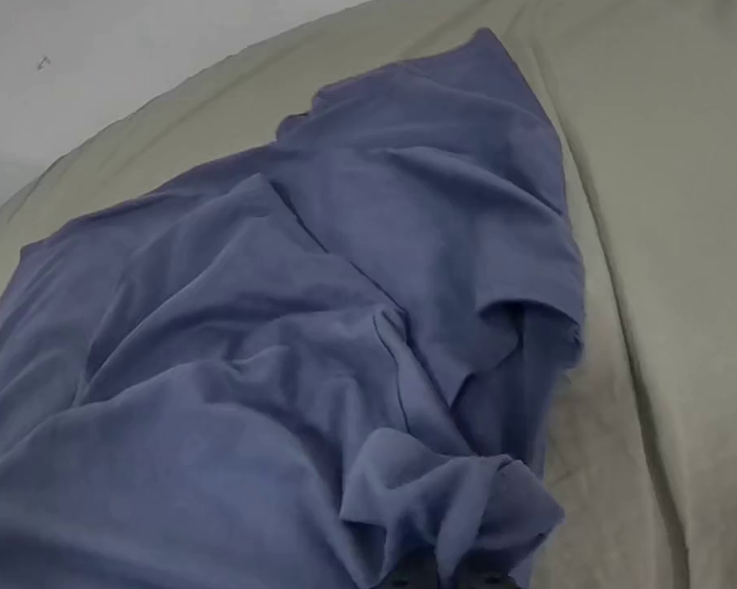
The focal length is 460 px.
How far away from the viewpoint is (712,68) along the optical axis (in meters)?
0.256

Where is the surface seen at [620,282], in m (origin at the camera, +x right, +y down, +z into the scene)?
(0.105, -0.008, 0.176)

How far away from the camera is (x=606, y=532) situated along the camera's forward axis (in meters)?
0.117

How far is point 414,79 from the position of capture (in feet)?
1.058

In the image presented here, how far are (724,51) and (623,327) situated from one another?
0.295 metres

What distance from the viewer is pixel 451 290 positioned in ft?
0.626

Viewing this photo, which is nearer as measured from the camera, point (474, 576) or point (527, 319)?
point (474, 576)

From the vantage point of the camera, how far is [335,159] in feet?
0.943

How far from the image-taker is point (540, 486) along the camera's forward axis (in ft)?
0.404

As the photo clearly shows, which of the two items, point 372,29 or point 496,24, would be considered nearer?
point 496,24

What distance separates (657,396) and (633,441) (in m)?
0.021

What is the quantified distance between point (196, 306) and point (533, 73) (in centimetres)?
28.9

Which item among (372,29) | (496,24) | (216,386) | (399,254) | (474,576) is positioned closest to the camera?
(474,576)

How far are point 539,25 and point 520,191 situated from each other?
0.310 m

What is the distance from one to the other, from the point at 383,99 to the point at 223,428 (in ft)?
0.824

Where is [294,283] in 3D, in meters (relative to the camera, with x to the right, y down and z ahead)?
(-0.036, -0.006, 0.223)

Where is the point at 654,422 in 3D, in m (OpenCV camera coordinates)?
(0.097, 0.042, 0.133)

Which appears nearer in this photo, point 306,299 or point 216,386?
point 216,386

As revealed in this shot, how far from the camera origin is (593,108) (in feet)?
0.869

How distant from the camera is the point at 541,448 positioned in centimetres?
14.1

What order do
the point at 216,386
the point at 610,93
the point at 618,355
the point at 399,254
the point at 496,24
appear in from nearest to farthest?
the point at 618,355 → the point at 216,386 → the point at 399,254 → the point at 610,93 → the point at 496,24

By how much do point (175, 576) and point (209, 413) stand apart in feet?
0.229

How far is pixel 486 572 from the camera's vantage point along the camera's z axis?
0.083m
